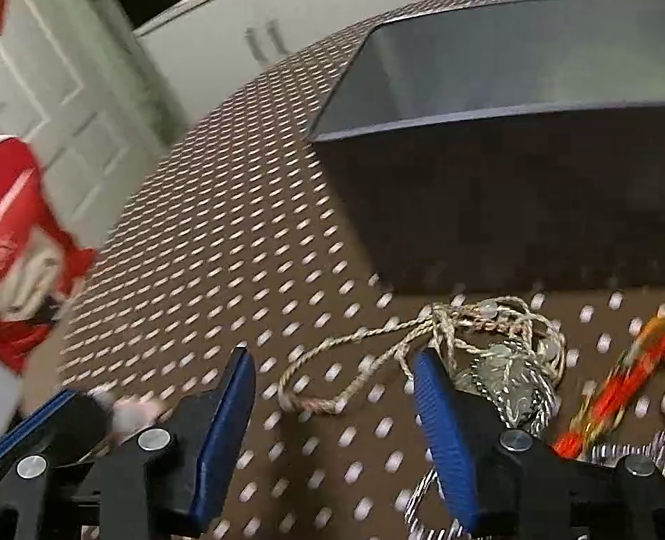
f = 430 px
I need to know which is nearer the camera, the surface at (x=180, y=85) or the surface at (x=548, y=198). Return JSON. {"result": "surface at (x=548, y=198)"}
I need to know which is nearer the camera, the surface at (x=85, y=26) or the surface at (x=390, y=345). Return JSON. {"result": "surface at (x=390, y=345)"}
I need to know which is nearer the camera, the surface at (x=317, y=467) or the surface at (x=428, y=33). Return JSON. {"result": "surface at (x=317, y=467)"}
